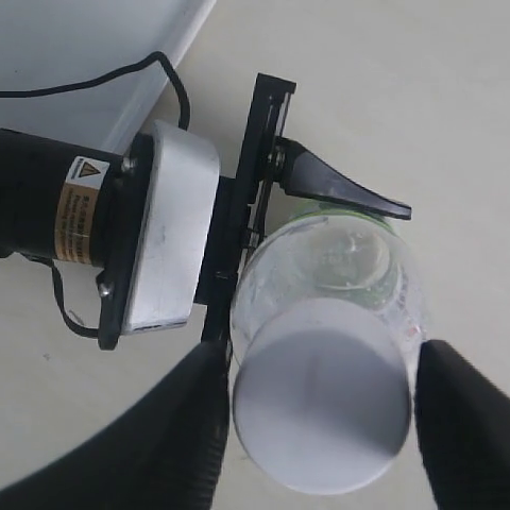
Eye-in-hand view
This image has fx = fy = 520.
Q1. How far above or below the gripper's pointing line is the label in the wrist camera image?
A1. Go 1.6 cm up.

